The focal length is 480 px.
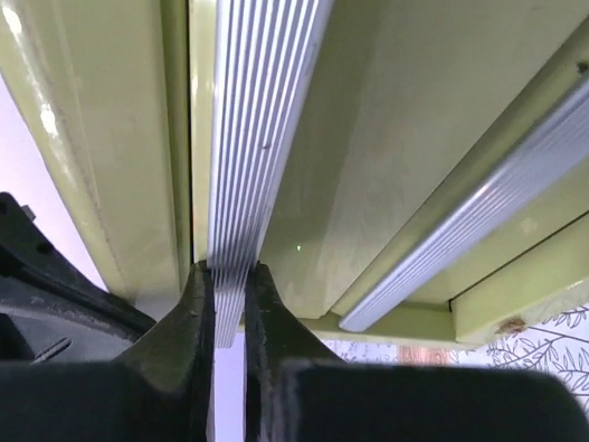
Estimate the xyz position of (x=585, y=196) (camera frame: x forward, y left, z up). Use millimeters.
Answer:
(145, -81, 7)

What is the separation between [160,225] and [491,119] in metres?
0.082

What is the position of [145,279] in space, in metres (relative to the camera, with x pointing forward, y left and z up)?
(0.157, 0.050, -0.019)

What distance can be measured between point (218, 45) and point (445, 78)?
0.144 ft

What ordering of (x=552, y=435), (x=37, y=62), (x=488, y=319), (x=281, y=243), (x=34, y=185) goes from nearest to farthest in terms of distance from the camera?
(x=552, y=435)
(x=37, y=62)
(x=281, y=243)
(x=488, y=319)
(x=34, y=185)

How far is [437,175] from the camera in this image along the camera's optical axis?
0.394 ft

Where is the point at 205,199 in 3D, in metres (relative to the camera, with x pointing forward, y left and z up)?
(0.109, 0.021, 0.005)

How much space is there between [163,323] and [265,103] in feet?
0.152

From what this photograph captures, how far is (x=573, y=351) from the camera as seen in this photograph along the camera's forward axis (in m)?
0.193

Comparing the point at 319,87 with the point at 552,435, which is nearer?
the point at 552,435

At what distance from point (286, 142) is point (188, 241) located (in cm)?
5.8

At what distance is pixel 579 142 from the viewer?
0.342ft

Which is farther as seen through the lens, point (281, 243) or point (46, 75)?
point (281, 243)

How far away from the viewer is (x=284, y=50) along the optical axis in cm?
7.5

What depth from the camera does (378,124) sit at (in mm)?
103

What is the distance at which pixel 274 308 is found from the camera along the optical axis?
10.3 centimetres

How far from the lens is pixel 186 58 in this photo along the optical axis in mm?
83

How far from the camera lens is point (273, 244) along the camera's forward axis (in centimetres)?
15.3

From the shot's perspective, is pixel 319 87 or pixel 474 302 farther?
pixel 474 302

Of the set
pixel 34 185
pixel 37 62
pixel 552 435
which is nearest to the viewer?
pixel 552 435

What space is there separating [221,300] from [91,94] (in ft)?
0.169

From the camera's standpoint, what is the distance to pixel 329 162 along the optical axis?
114mm

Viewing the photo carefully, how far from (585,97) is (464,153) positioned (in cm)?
2.6
